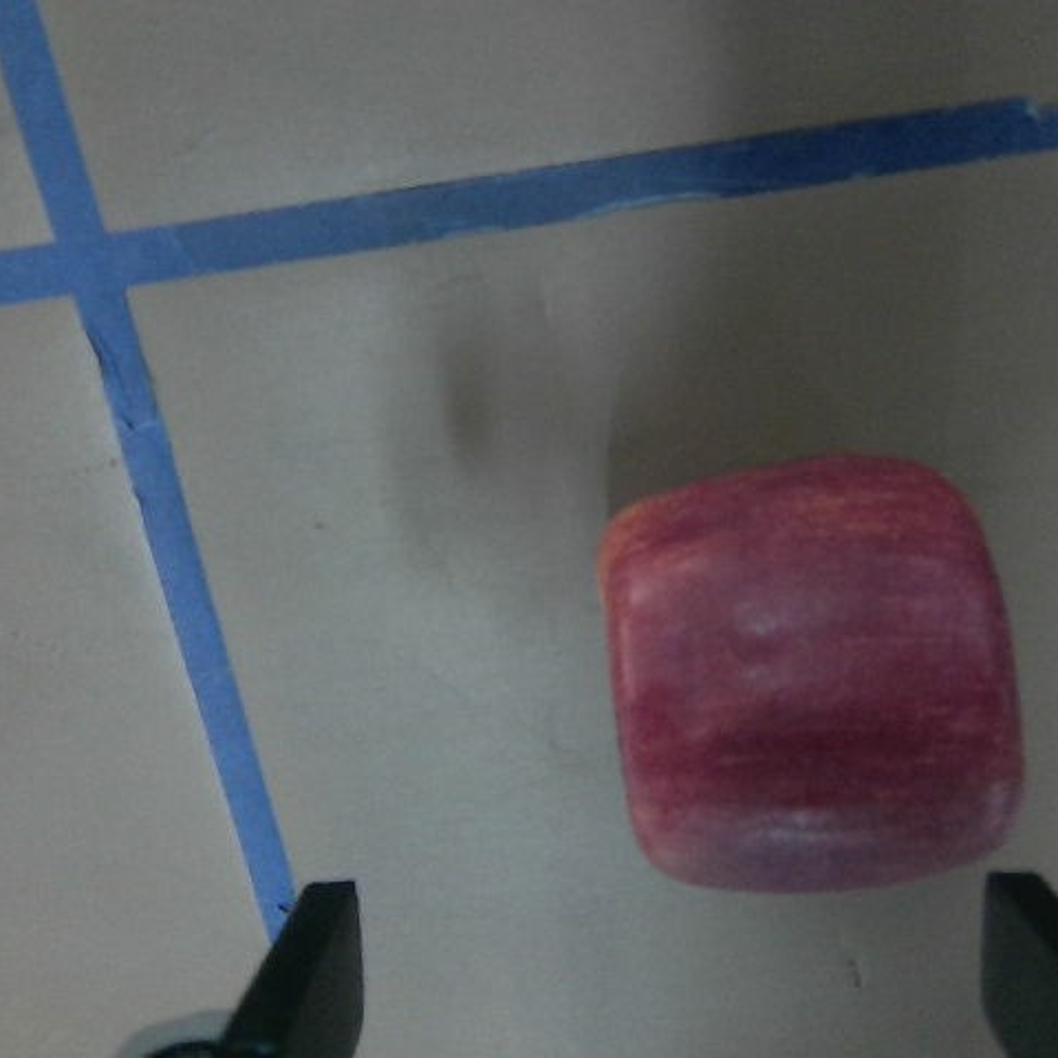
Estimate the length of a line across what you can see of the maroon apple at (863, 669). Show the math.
True span ≈ 6.5 cm
Endpoints: (616, 700), (1010, 651)
Span in the image = sqrt((1010 - 616)^2 + (700 - 651)^2) = 397 px
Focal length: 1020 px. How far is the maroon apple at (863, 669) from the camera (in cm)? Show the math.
Distance from the camera = focal length * true span / span in the image = 1020 * 6.5 / 397 = 16.7 cm
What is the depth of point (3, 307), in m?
0.200
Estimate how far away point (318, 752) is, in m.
0.237
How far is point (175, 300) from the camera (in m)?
0.200
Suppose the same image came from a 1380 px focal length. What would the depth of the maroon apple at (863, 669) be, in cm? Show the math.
Distance from the camera = focal length * true span / span in the image = 1380 * 6.5 / 397 = 22.6 cm
